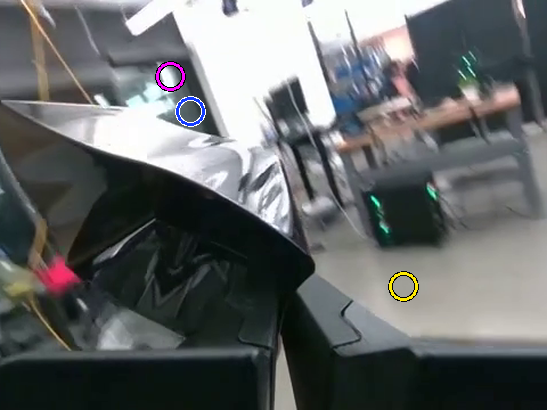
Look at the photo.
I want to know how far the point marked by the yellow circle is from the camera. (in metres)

2.36 m.

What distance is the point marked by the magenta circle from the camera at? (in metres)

4.81 m.

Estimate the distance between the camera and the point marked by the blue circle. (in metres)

5.06 m.

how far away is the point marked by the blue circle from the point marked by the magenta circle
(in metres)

0.52 m.

